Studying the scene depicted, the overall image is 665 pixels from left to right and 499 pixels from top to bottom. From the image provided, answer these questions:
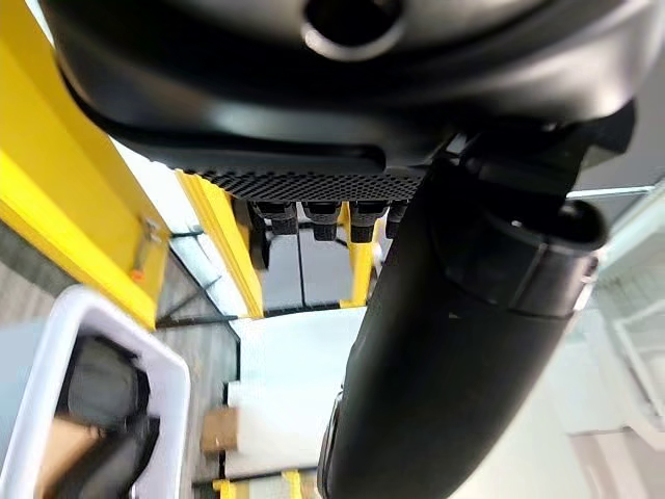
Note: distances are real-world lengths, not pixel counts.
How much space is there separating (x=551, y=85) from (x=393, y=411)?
0.221ft

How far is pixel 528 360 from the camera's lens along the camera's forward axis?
2.38 inches

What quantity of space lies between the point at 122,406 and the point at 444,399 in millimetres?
583

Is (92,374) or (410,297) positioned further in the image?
(92,374)

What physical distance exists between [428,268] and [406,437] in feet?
0.137

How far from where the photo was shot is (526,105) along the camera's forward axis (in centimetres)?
4.9

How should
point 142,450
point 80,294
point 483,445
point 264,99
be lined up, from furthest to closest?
1. point 142,450
2. point 80,294
3. point 483,445
4. point 264,99

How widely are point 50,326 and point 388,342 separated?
1.555 ft

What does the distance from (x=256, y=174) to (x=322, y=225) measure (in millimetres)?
71

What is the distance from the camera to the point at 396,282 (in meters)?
0.065

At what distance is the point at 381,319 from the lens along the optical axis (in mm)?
69

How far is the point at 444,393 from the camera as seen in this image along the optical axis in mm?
66

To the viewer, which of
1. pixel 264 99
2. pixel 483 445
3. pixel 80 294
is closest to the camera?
pixel 264 99

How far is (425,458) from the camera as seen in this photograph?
0.246 feet

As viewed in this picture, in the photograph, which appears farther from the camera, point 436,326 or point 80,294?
point 80,294

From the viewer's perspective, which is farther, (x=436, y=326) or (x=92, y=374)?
(x=92, y=374)

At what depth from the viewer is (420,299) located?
0.199 feet

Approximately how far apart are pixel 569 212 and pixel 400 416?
0.053 meters

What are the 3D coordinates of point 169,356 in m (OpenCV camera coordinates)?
(-0.348, 0.185, 0.626)

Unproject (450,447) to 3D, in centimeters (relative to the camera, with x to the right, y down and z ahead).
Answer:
(2.4, 4.2, 7.2)

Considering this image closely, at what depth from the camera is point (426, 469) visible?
0.077 meters

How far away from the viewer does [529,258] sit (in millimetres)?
52

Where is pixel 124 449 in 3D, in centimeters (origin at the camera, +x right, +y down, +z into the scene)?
(-32.1, 27.1, 45.7)
